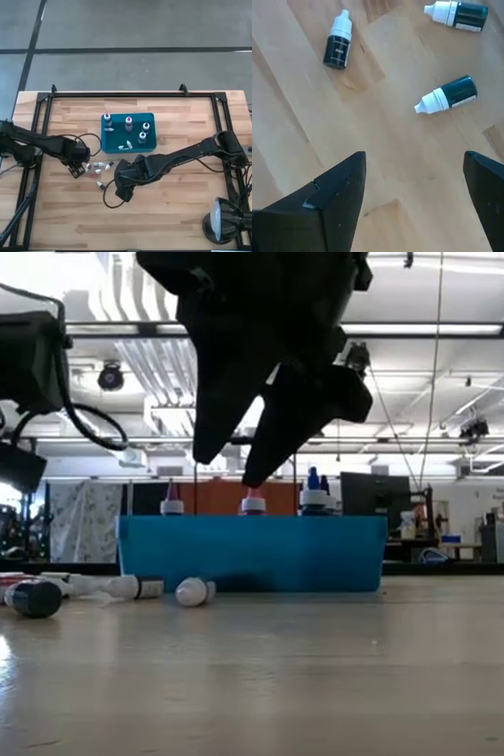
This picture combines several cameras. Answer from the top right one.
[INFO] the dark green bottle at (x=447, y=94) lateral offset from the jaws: 1 inch right
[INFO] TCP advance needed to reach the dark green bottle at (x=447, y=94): 3 inches
